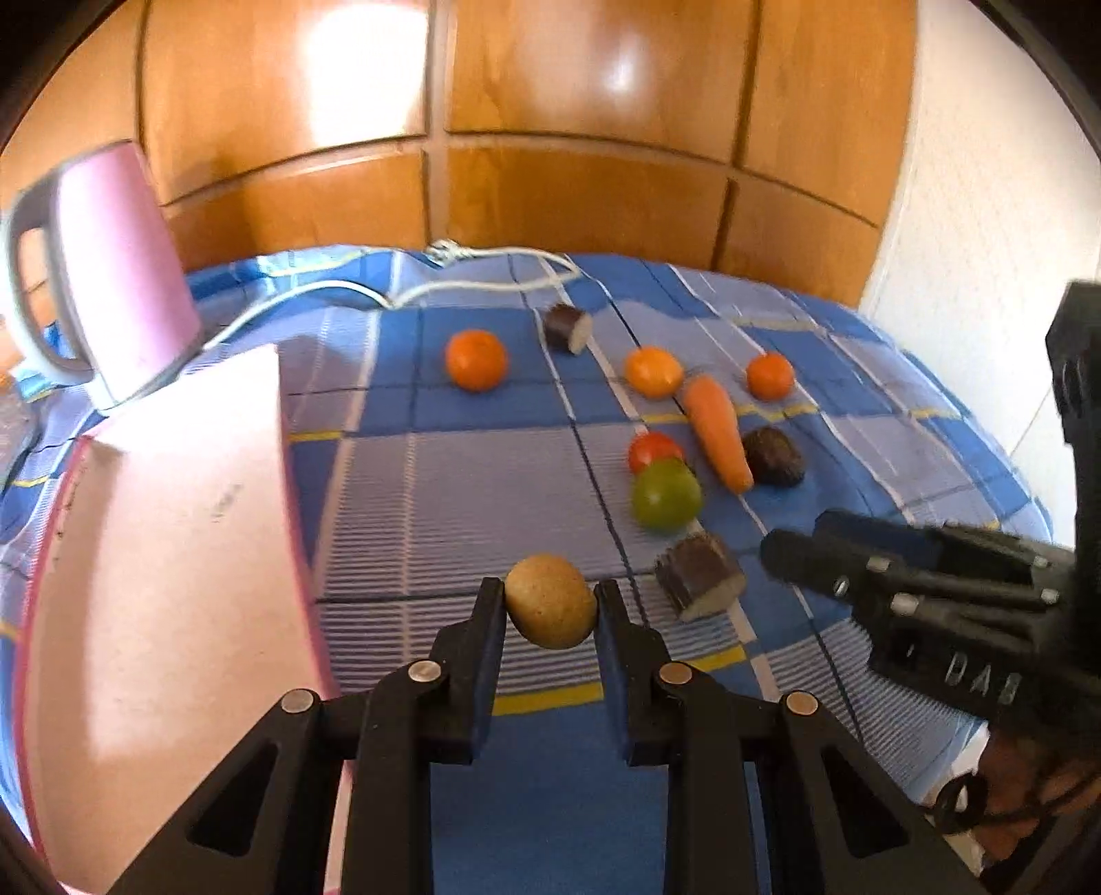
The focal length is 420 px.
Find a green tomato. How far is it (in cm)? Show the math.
Position in the image: (667, 498)
Edges: (636, 517), (694, 475)
Apparent size = √((694 - 636)² + (517 - 475)²) = 72 px
Real size ≈ 3.3 cm
Depth = focal length × real size / apparent size = 420 × 3.3 / 72 = 19.2 cm
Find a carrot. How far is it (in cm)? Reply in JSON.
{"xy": [709, 408], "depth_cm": 24.2}
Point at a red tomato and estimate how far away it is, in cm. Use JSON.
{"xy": [651, 445], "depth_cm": 21.1}
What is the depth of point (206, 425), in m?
0.214
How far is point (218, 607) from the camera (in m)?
0.136
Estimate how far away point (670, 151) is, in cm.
39.5
